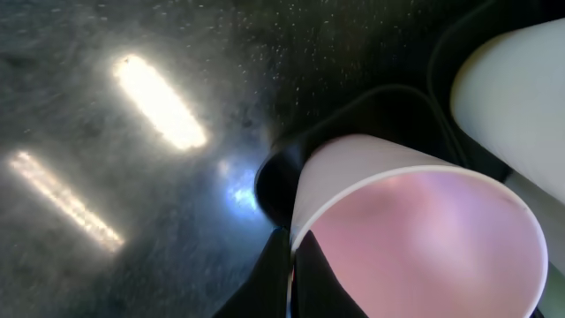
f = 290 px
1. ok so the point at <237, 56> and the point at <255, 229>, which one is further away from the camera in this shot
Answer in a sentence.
The farther one is the point at <255, 229>.
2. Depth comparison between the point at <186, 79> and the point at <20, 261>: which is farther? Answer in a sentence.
The point at <20, 261> is the more distant one.
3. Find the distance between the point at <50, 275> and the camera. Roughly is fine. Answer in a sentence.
It's 8 inches away.
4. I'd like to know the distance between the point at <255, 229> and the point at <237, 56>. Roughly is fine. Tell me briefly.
Estimated: 4 inches.
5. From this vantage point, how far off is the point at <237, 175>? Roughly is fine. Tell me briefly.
Looks like 7 inches.
